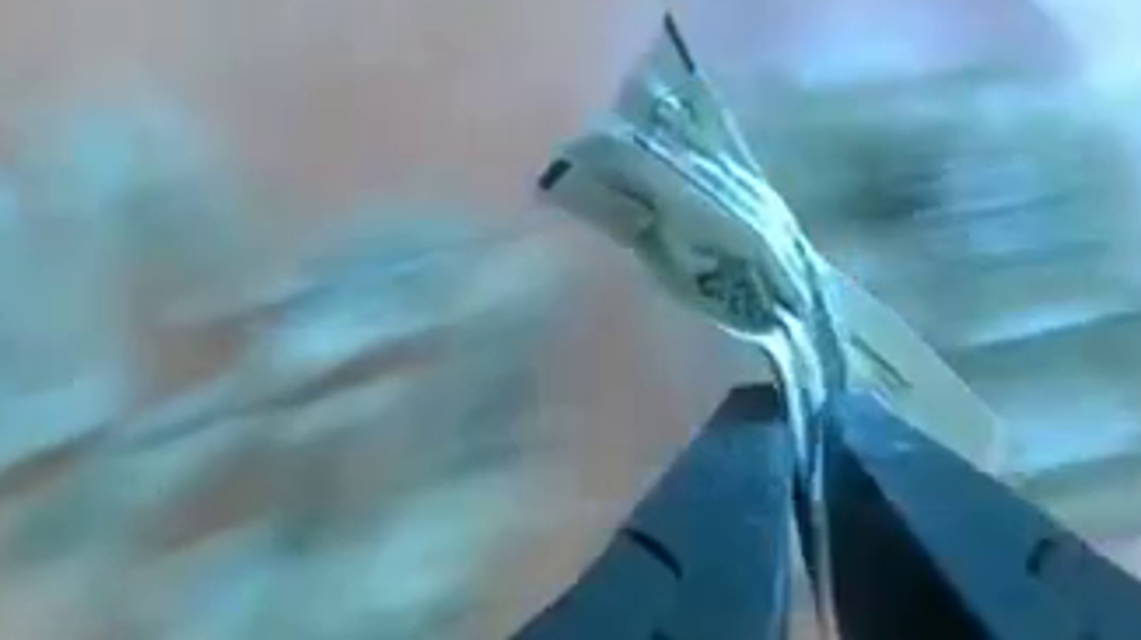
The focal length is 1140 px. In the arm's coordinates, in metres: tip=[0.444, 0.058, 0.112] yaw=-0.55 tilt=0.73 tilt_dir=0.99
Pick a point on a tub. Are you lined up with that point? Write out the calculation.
Tub: at (971, 201)
Spot straight below the gripper: (740, 556)
Gap right in the picture ≈ 0.050 m
Gap up in the picture ≈ 0.072 m
Picture right, in the arm's axes = (cos(yaw), sin(yaw)) = (cos(-0.55), sin(-0.55)) = (0.853, -0.523)
Picture up, in the arm's axes = (-sin(yaw), cos(yaw)) = (0.523, 0.853)
Move = gap right · picture right + gap up · picture up = 0.050 · (0.853, -0.523) + 0.072 · (0.523, 0.853) = (0.080, 0.035) m
Target = tip + move = (0.444, 0.058) + (0.080, 0.035) = (0.524, 0.093) m
Length of the move = √(0.080² + 0.035²) = 0.087 m
Lined up (within 0.02 m)? 0.087 ≥ 0.02, so no
